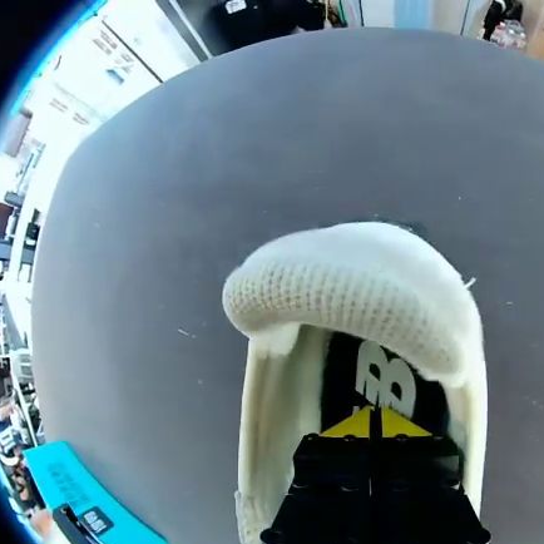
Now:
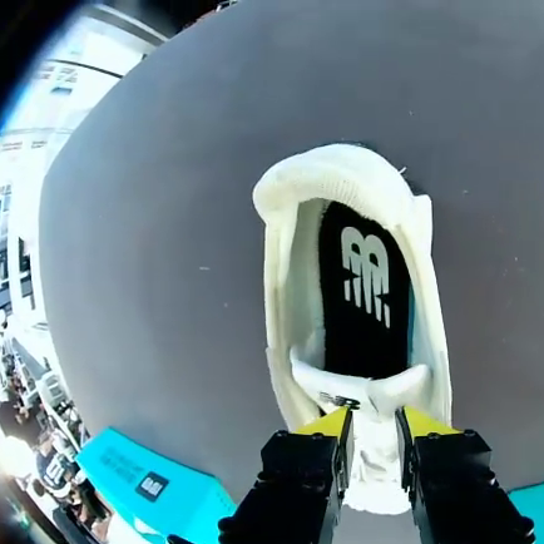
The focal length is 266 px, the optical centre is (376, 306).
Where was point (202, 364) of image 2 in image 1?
[168, 432]
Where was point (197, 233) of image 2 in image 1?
[186, 287]
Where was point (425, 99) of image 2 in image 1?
[475, 185]
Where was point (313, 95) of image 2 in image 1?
[351, 156]
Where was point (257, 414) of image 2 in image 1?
[222, 503]
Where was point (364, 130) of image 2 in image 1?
[404, 210]
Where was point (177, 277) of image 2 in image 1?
[156, 329]
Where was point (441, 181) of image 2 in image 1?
[483, 287]
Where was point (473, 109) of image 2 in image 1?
[524, 204]
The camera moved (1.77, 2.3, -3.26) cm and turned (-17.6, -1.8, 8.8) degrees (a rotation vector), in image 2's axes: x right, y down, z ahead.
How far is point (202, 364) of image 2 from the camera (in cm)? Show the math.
Same point in image 1: (168, 432)
Lens distortion: too large to triangulate
Depth ≈ 22.5 cm
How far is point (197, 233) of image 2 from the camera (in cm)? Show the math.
Same point in image 1: (186, 287)
Lens distortion: too large to triangulate
Depth ≈ 19.1 cm
